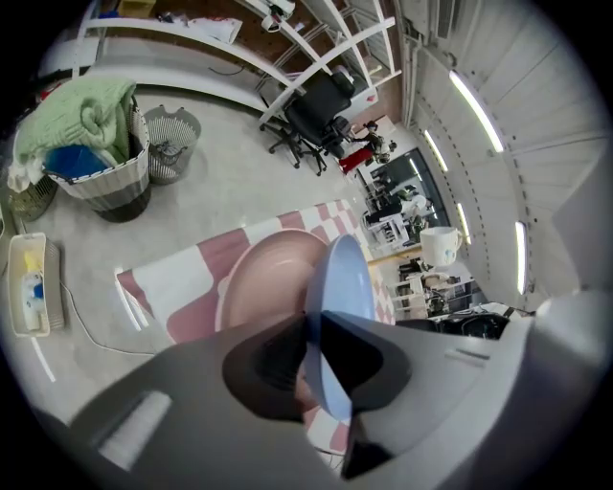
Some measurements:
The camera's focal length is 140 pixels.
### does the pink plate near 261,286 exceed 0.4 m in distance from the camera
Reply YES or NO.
NO

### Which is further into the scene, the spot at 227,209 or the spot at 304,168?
The spot at 304,168

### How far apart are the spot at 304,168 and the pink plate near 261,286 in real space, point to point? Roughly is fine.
Approx. 2.0 m

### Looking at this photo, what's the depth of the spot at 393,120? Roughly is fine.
Approx. 3.6 m

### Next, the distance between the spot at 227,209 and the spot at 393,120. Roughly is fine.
Approx. 5.8 m

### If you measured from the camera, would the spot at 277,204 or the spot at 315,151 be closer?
The spot at 277,204

